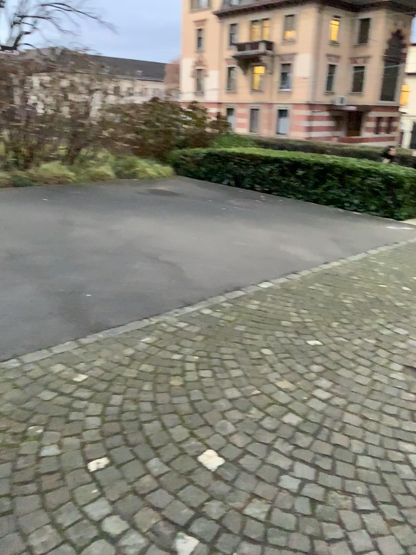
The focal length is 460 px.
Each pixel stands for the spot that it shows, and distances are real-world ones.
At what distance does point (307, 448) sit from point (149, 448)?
75 cm

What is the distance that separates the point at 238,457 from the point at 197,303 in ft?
5.96

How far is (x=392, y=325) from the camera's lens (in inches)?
142

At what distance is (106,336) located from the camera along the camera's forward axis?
10.6 feet

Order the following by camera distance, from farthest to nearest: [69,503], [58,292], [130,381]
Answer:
[58,292] → [130,381] → [69,503]

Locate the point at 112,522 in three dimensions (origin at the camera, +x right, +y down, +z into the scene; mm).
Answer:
(-363, 964, 1769)

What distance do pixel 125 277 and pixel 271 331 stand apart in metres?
1.60

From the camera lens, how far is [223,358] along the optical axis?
3.01 metres

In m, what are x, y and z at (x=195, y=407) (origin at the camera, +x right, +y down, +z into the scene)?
(-0.07, 0.73, 2.48)

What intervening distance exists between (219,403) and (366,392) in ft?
2.89

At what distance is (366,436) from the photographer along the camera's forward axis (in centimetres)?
232

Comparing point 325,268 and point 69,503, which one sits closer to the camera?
point 69,503

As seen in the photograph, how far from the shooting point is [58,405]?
2441 millimetres

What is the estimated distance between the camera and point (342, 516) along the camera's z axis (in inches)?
72.6

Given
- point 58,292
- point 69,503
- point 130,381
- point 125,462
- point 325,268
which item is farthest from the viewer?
point 325,268

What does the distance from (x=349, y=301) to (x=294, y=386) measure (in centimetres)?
155

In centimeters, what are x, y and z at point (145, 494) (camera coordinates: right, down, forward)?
(-26, 92, 190)

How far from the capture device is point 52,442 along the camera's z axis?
7.13 ft

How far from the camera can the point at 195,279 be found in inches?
172

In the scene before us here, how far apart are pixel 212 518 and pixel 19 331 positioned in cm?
204

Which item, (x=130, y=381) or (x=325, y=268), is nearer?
(x=130, y=381)

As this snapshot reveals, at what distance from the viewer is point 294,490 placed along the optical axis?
77.3 inches

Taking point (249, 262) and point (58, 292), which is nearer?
point (58, 292)
